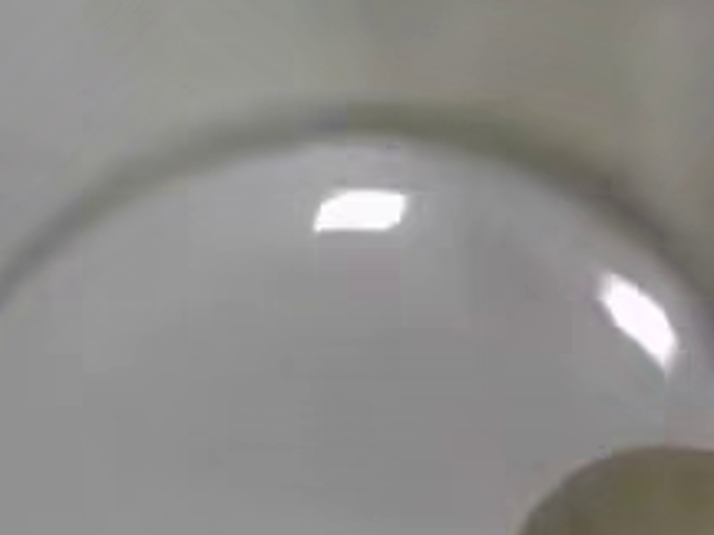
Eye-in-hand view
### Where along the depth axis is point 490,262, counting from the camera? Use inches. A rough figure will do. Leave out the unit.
17

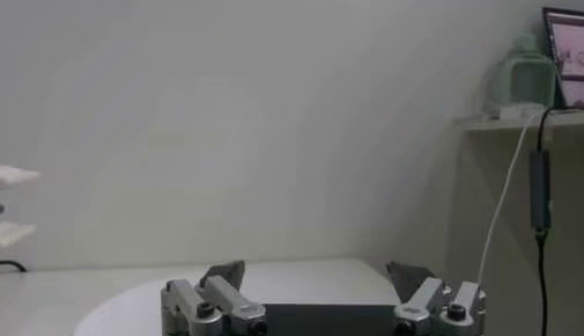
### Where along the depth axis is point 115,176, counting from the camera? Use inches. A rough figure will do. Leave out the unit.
27

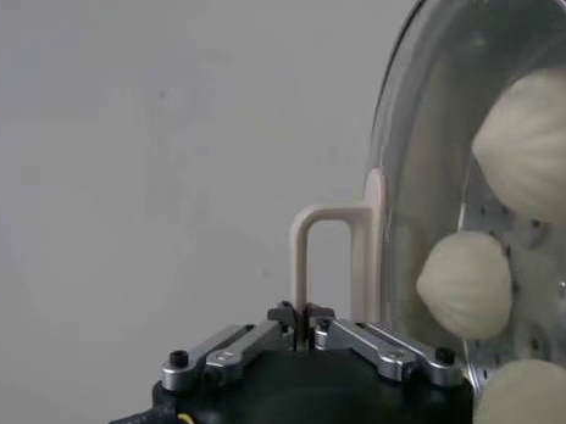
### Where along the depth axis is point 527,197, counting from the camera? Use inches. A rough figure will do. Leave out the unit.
8

